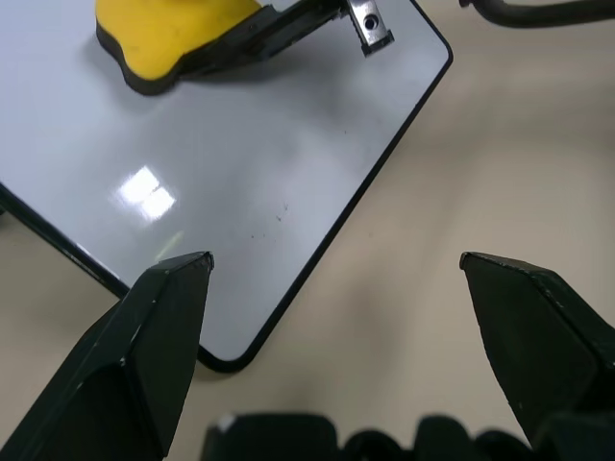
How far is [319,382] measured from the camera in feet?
0.515

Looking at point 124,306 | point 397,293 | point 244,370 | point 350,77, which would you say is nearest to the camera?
point 124,306

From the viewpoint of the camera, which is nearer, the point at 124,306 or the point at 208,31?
the point at 124,306

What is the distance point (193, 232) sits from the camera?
156 millimetres

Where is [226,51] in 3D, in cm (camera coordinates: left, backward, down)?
(3.3, -15.8, -7.7)

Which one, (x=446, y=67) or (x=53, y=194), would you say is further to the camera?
(x=446, y=67)

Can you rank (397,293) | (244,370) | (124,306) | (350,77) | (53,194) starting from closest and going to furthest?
(124,306) < (53,194) < (244,370) < (397,293) < (350,77)

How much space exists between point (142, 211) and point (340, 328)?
0.319 feet

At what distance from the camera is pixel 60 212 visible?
0.133 m

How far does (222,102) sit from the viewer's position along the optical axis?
0.580 ft

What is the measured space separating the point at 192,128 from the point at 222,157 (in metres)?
0.018

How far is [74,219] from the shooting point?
0.135m

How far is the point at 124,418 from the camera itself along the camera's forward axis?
62mm

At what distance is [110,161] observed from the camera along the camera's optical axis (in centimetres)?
14.6

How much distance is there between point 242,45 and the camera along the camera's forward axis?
15.7cm

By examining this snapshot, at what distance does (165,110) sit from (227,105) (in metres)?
0.029

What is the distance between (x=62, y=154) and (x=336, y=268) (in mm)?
125

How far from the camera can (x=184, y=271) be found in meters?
0.084

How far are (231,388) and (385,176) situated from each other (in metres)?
0.145

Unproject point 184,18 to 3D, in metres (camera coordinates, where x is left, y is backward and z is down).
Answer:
(0.051, -0.158, -0.091)

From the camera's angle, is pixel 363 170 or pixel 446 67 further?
pixel 446 67

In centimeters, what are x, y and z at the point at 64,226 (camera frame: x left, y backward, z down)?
(8.5, -13.3, -0.3)

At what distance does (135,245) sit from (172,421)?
0.284ft
